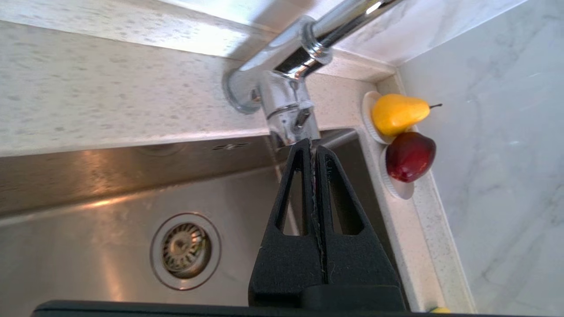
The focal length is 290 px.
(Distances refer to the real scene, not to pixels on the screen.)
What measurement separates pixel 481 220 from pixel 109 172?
0.558 metres

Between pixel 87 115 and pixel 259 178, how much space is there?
38.6 cm

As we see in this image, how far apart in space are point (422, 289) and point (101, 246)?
1.588ft

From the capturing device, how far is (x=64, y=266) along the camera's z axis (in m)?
0.314

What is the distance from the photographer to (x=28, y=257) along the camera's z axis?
0.295 metres

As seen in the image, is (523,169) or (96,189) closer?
(96,189)

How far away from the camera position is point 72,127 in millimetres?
189

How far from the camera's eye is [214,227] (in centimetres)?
47.0

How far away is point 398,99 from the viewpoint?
0.488 m

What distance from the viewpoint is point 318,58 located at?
9.54 inches

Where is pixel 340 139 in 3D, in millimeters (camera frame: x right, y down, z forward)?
(102, -41, 507)

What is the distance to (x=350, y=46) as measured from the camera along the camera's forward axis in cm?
40.9

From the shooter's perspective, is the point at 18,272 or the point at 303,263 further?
the point at 18,272

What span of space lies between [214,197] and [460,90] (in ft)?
1.502

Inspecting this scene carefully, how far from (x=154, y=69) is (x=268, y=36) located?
0.123 meters

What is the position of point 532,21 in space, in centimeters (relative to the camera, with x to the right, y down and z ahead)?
(36.9, -21.0, 42.2)

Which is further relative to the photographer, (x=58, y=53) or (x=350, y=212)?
(x=58, y=53)

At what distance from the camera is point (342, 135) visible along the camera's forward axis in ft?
1.629

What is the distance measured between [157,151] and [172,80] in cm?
6.4

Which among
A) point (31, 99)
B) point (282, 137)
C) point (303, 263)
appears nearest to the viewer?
point (303, 263)

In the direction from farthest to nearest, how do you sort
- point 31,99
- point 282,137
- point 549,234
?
point 549,234 > point 282,137 > point 31,99

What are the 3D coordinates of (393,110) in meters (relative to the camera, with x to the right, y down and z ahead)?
(0.187, -0.089, 0.482)

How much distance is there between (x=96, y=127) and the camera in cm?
20.1
